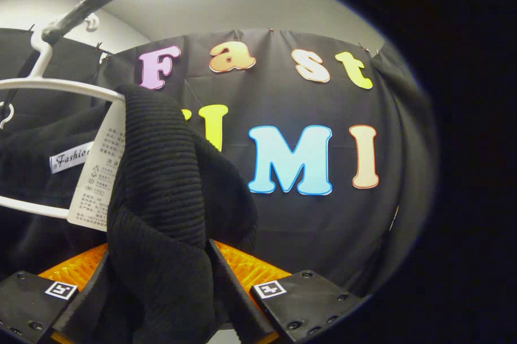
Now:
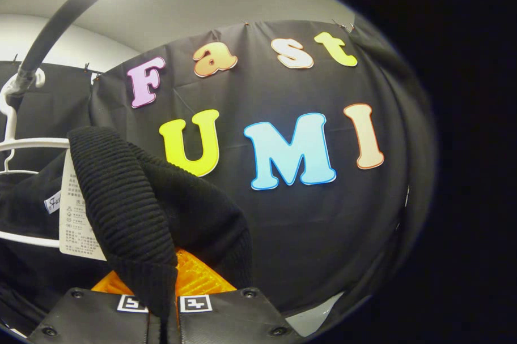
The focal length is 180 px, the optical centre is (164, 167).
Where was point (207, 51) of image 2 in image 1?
[226, 49]
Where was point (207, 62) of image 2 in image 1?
[224, 59]
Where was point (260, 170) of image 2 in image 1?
[259, 172]
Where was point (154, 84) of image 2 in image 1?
[165, 71]
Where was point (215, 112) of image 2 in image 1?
[224, 108]
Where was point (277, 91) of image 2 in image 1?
[289, 98]
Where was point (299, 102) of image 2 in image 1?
[308, 113]
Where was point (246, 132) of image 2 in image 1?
[251, 133]
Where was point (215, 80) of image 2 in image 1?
[229, 77]
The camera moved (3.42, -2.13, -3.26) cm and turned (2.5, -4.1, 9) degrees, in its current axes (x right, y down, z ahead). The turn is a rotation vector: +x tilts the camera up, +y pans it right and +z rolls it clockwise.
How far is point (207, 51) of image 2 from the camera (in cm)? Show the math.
Match in image 1: (226, 49)
Lens distortion: too large to triangulate
Depth ≈ 73.7 cm
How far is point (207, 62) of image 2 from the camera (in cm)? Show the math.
Match in image 1: (224, 59)
Lens distortion: too large to triangulate
Depth ≈ 74.4 cm
